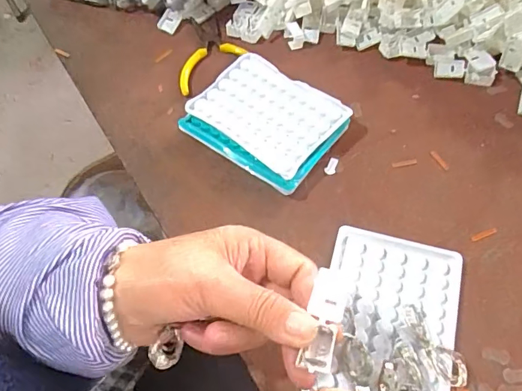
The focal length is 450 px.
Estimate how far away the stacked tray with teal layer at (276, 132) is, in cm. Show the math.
Edge pixels: (209, 85), (323, 155)
True span ≈ 12.3 cm
Apparent span = √((323 - 209)² + (155 - 85)²) = 134 px
Depth = focal length × true span / apparent span = 450 × 12.3 / 134 = 41.3 cm
